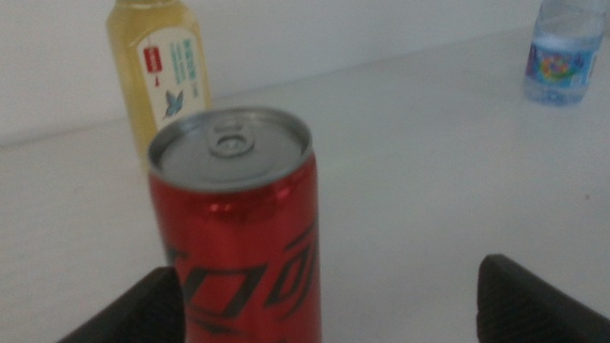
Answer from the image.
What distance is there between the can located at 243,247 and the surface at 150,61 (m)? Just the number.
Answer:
0.235
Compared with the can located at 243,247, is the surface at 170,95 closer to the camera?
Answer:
No
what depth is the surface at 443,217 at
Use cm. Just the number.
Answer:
35.7
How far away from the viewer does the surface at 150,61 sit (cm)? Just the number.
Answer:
34.6
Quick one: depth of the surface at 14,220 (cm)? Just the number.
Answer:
38.1
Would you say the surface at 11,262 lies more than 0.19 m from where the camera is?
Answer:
Yes
